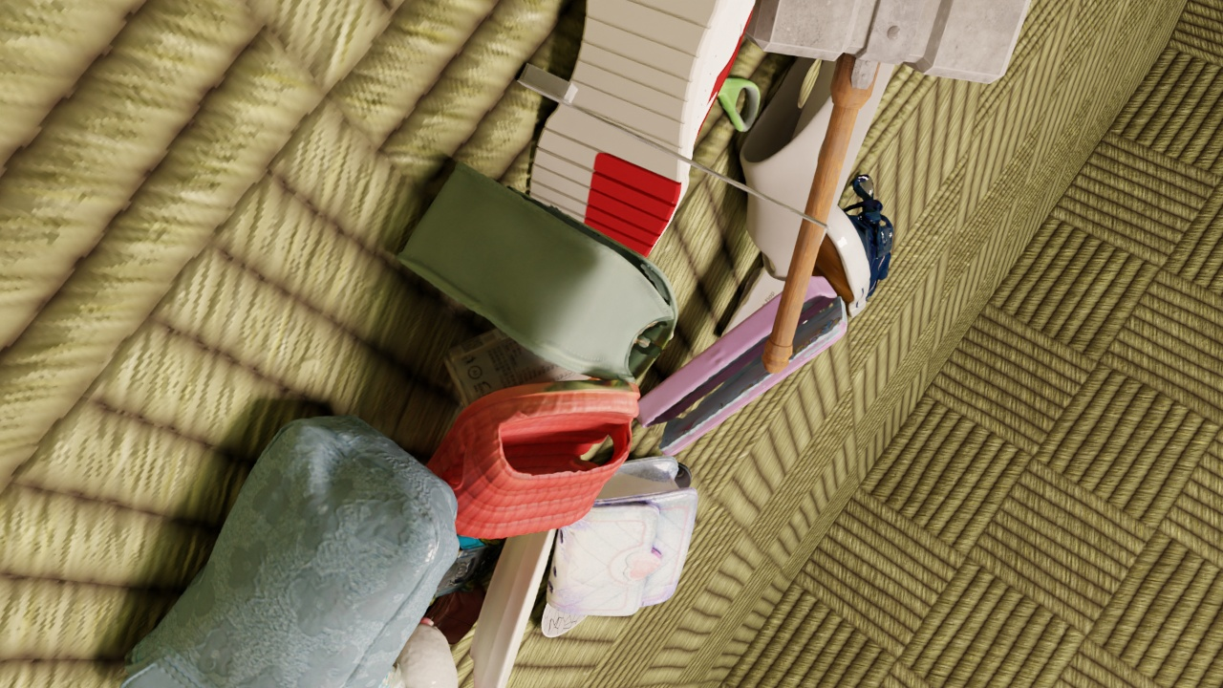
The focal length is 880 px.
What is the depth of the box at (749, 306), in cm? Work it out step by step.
Opposite edges: (776, 279), (723, 337)
True size ≈ 8.2 cm
Size in the image = √((776 − 723)² + (337 − 279)²) = 79 px
Depth = focal length × true size ÷ size in the image = 880 × 8.2 ÷ 79 = 91.3 cm
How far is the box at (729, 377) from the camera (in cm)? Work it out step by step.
Opposite edges: (644, 426), (834, 291)
True size ≈ 21.3 cm
Size in the image = √((834 − 644)² + (426 − 291)²) = 233 px
Depth = focal length × true size ÷ size in the image = 880 × 21.3 ÷ 233 = 80.4 cm
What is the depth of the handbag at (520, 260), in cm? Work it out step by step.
Opposite edges: (422, 215), (661, 352)
True size ≈ 14.6 cm
Size in the image = √((661 − 422)² + (352 − 215)²) = 275 px
Depth = focal length × true size ÷ size in the image = 880 × 14.6 ÷ 275 = 46.7 cm
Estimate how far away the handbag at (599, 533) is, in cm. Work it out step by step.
Opposite edges: (628, 460), (628, 615)
True size ≈ 14.7 cm
Size in the image = 615 − 460 = 155 px
Depth = focal length × true size ÷ size in the image = 880 × 14.7 ÷ 155 = 83.5 cm
